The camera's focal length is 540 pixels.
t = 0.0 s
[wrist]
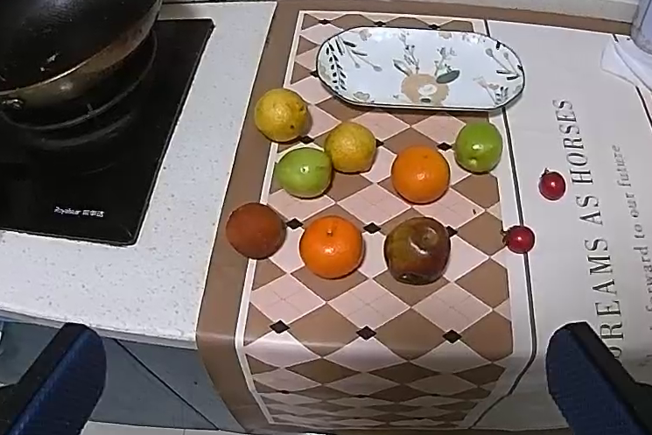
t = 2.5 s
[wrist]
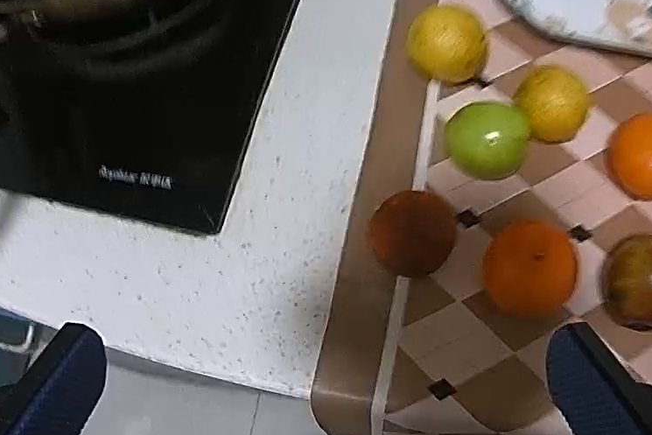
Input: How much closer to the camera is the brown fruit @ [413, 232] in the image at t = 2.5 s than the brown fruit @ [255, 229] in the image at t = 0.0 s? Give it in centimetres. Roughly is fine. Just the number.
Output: 21
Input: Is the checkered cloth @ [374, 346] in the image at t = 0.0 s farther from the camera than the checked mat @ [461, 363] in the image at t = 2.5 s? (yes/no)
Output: yes
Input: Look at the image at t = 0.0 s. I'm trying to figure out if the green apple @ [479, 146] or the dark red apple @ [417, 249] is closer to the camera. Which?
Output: dark red apple
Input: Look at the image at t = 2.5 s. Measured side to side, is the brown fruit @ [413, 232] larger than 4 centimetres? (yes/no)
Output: yes
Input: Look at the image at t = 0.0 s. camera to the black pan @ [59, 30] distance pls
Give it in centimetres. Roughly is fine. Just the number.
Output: 71
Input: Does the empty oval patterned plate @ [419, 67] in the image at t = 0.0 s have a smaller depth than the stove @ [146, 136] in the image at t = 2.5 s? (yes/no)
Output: no
